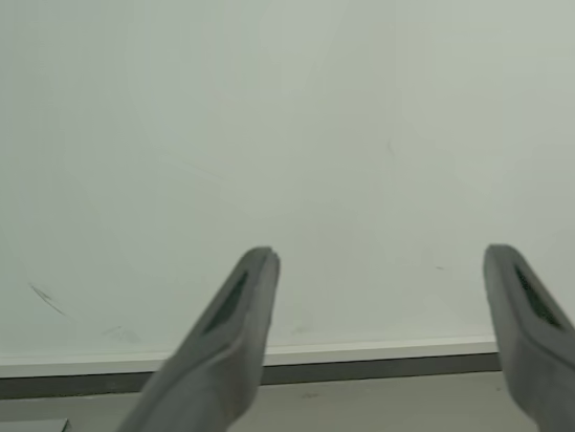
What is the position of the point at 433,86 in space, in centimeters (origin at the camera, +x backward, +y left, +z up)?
(-59.0, -17.3, 15.5)

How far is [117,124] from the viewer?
63.6cm

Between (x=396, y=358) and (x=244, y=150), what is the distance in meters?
0.39

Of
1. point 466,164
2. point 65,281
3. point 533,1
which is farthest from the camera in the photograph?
point 65,281

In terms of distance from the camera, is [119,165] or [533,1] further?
[119,165]

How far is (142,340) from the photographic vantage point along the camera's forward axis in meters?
0.78

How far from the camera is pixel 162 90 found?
2.019 ft

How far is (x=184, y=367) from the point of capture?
0.08 m

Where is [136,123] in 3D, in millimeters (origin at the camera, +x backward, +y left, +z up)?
(-634, 175, 109)

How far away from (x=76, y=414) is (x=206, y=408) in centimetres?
80.7

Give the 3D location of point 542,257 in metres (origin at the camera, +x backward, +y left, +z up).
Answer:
(-0.682, -0.362, -0.059)

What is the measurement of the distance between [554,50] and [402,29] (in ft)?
0.60

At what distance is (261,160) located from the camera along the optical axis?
0.65 meters

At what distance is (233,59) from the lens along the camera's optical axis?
23.36 inches

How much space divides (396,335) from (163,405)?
0.72 meters

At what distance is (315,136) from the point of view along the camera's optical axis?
626mm

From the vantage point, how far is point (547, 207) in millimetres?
649

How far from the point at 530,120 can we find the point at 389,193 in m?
0.20

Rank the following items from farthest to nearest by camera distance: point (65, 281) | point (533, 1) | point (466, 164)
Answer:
1. point (65, 281)
2. point (466, 164)
3. point (533, 1)

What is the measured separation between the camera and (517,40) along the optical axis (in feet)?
1.84

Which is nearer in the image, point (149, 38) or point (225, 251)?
point (149, 38)

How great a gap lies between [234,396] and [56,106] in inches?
24.55
